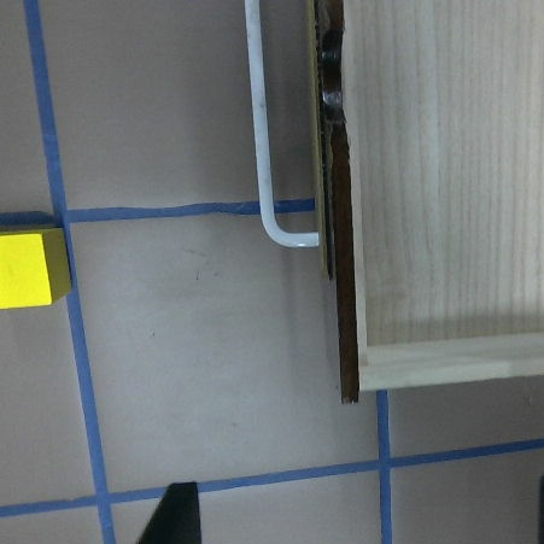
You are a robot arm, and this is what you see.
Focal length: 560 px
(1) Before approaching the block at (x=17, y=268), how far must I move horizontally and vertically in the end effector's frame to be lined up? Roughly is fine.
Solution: Left: 0.22 meters, up: 0.05 meters
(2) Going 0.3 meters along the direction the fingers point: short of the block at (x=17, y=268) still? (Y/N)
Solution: N
